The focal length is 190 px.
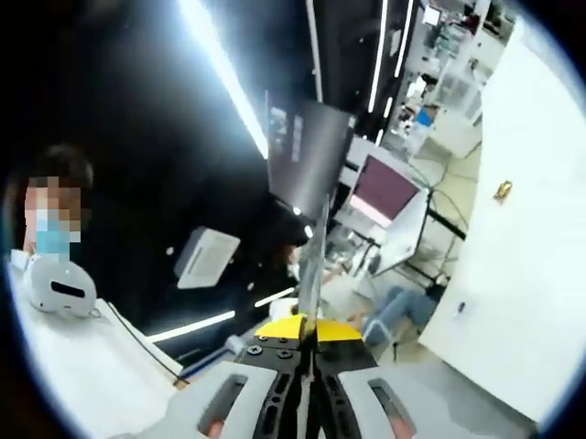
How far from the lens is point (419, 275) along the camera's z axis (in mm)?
1504

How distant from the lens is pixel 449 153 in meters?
2.556

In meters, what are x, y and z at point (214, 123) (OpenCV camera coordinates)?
(-1.023, -1.183, 1.775)

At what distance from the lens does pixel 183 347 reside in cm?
328.9

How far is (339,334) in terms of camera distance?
3.30 inches

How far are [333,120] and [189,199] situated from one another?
2.155m

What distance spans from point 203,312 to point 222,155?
3121 mm

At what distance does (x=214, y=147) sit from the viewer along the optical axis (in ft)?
6.465

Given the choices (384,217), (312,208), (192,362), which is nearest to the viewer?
(384,217)

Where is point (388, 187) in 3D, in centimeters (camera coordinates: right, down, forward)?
(30.0, -15.1, 64.5)

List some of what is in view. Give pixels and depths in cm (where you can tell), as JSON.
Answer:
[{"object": "monitor", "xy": [385, 187], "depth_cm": 66.3}, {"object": "table", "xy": [531, 273]}]

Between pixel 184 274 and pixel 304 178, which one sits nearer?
pixel 304 178

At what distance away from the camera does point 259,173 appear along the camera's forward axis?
9.398 feet

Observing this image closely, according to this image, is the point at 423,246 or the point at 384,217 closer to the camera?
the point at 384,217

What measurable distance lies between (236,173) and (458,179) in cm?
319.2

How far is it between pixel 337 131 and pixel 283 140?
257 millimetres

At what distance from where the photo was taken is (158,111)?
114.9 centimetres

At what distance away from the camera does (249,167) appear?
2.629m
